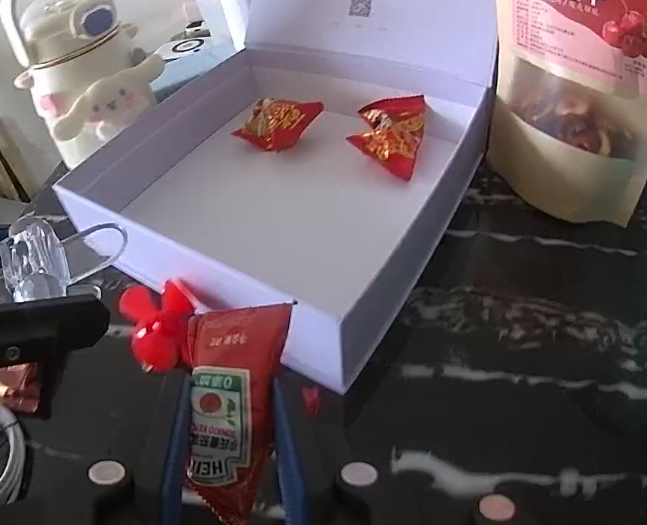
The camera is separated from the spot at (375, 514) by 2.7 inches.
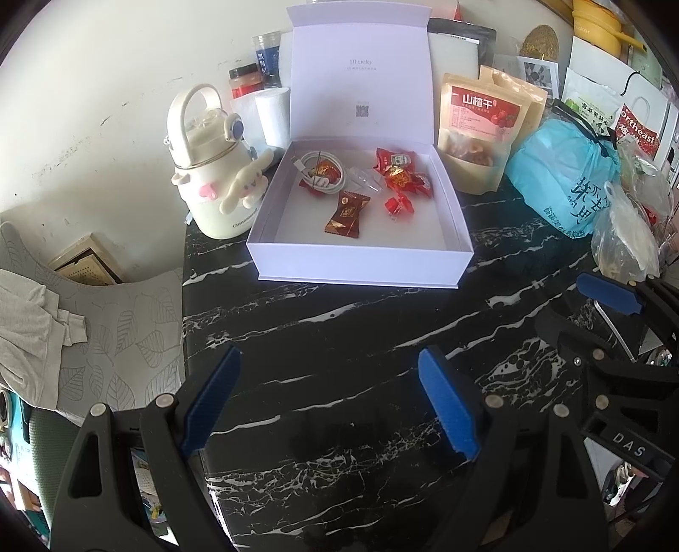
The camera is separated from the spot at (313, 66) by 12.2 inches.
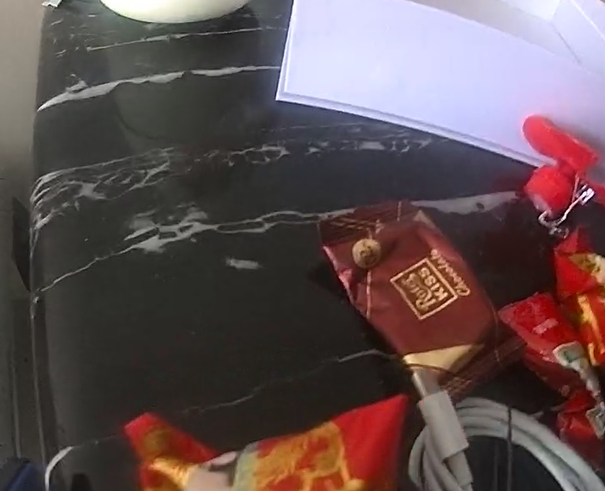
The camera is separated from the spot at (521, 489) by 4.7 inches.
